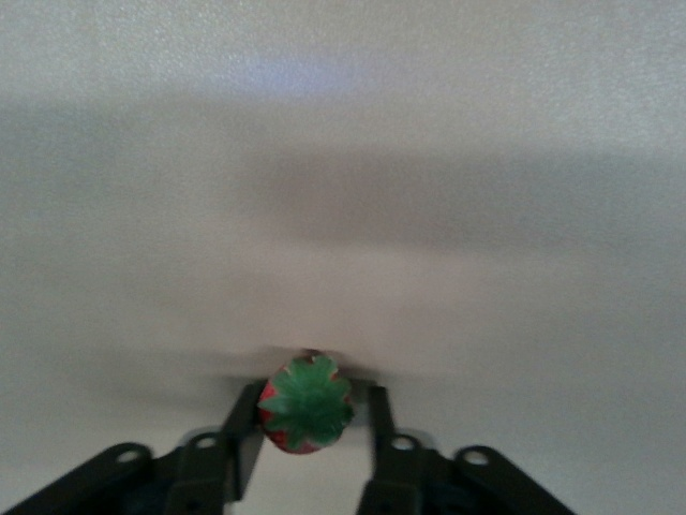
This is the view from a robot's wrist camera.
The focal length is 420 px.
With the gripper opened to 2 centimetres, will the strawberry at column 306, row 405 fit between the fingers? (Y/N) N.
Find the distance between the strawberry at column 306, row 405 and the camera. About 13.2 centimetres.
